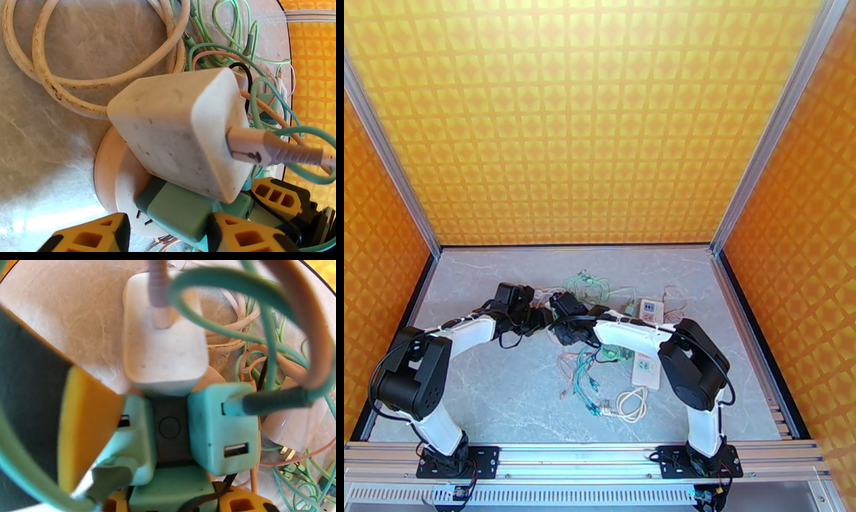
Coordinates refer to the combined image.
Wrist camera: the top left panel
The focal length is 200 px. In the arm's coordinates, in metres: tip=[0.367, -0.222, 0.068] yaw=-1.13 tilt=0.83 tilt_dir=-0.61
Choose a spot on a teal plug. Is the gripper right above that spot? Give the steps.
Teal plug: at (181, 213)
Going straight down, the gripper lands at: (168, 216)
Gap right in the image ~ 0.003 m
Gap up in the image ~ 0.003 m
Image right, in the arm's axes = (cos(yaw), sin(yaw)) = (cos(-1.13), sin(-1.13)) = (0.427, -0.904)
Image up, in the arm's axes = (-sin(yaw), cos(yaw)) = (0.904, 0.427)
Move = gap right * image right + gap up * image up = 0.003 * (0.427, -0.904) + 0.003 * (0.904, 0.427) = (0.004, -0.001) m
Goal = tip + move = (0.367, -0.222) + (0.004, -0.001) = (0.371, -0.223) m
Distance to move = sqrt(0.004**2 + (-0.001)**2) = 0.004 m
Lined up (within 0.02 m)? 0.004 < 0.02, so yes
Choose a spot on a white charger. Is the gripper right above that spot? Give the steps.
White charger: at (181, 128)
Going straight down, the gripper lands at: (168, 216)
Gap right in the image ~ -0.017 m (measured parallel to the ground, though from here the point appears right of the landing spot)
Gap up in the image ~ 0.048 m
Image right, in the arm's axes = (cos(yaw), sin(yaw)) = (cos(-1.13), sin(-1.13)) = (0.427, -0.904)
Image up, in the arm's axes = (-sin(yaw), cos(yaw)) = (0.904, 0.427)
Move = gap right * image right + gap up * image up = -0.017 * (0.427, -0.904) + 0.048 * (0.904, 0.427) = (0.036, 0.036) m
Goal = tip + move = (0.367, -0.222) + (0.036, 0.036) = (0.403, -0.186) m
Distance to move = sqrt(0.036**2 + 0.036**2) = 0.051 m
Lined up (within 0.02 m)? 0.051 >= 0.02, so no
